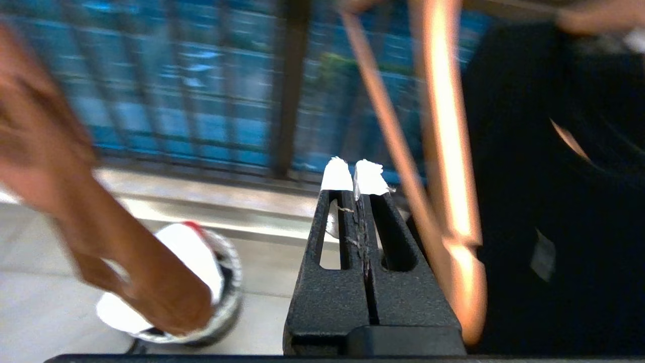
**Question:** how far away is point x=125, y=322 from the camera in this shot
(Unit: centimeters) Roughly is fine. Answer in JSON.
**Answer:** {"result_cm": 88}

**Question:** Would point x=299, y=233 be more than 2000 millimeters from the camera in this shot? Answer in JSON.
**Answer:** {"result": false}

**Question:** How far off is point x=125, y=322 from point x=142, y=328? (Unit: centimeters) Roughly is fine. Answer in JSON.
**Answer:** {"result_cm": 5}

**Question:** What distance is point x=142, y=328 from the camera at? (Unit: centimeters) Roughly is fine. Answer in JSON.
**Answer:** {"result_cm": 89}

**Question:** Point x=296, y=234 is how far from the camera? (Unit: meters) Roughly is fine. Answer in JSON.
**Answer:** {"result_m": 1.27}

